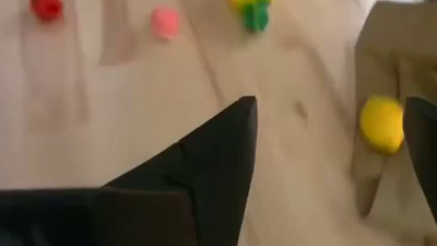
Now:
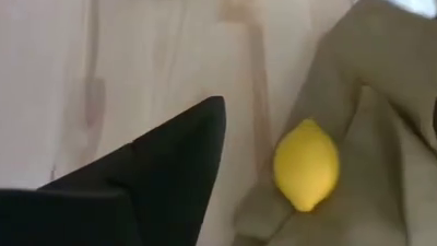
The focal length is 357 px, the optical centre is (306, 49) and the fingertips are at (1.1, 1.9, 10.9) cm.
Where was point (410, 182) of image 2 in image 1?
out of view
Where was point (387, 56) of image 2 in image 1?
[407, 34]
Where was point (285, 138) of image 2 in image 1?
[362, 109]
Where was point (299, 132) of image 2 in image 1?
[370, 103]
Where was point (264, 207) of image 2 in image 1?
[367, 159]
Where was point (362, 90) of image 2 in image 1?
[399, 62]
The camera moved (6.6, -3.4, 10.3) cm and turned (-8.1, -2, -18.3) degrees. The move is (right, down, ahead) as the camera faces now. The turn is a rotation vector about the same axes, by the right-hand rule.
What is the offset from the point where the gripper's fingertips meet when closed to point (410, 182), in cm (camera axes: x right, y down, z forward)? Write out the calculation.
Match in image 1: out of view, so can't triangulate
Depth by eye ≈ 22.7 cm
Right of the camera = (x − centre x) × depth ÷ focal length = (410 − 306) × 22.7 ÷ 357 = 6.6 cm
Down from the camera = (y − centre y) × depth ÷ focal length = (182 − 49) × 22.7 ÷ 357 = 8.5 cm
From the fingertips = (right, down, depth) − fingertips = (6.6, 8.5, 22.7) − (1.1, 1.9, 10.9) = (5.5, 6.6, 11.8) cm
Would the fingertips close on that exact spot? no
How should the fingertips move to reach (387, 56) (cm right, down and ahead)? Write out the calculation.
Match in image 1: (407, 34)
Lens distortion: small
Corrected for the turn = (407, 34) rotated by (8.1, 2, 18.3) degrees = (429, 19)
Disparity in x = 429 − 387 = 42 px
Pixels from centre = 429 − 306 = 123 px
Depth = (focal length × move right − pixels from centre × move ahead) ÷ disparity = (357 × 6.6 − 123 × 10.3) ÷ 42 = (2356.2 − 1266.9) ÷ 42 = 1089.3 ÷ 42 = 25.9 cm
Right of the camera = (x − centre x) × depth ÷ focal length = (387 − 306) × 25.9 ÷ 357 = 5.9 cm
Down from the camera = (y − centre y) × depth ÷ focal length = (56 − 49) × 25.9 ÷ 357 = 0.5 cm
From the fingertips = (right, down, depth) − fingertips = (5.9, 0.5, 25.9) − (1.1, 1.9, 10.9) = (4.8, -1.4, 15.0) cm
Would the fingertips close on that exact spot? no
